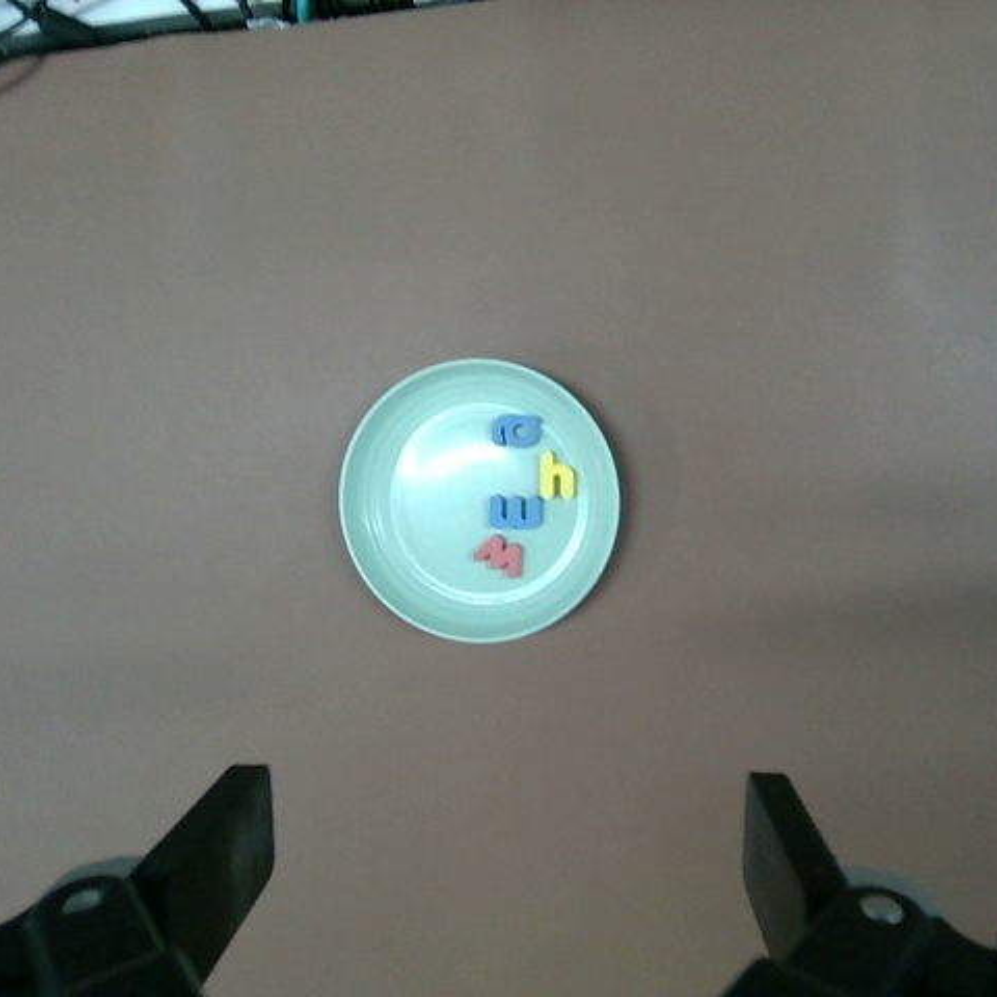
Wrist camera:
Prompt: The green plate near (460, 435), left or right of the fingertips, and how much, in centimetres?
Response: Left: 6 centimetres.

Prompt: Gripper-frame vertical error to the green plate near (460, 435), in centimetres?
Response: Up: 8 centimetres.

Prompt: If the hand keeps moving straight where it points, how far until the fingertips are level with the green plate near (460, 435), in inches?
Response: About 17 inches.

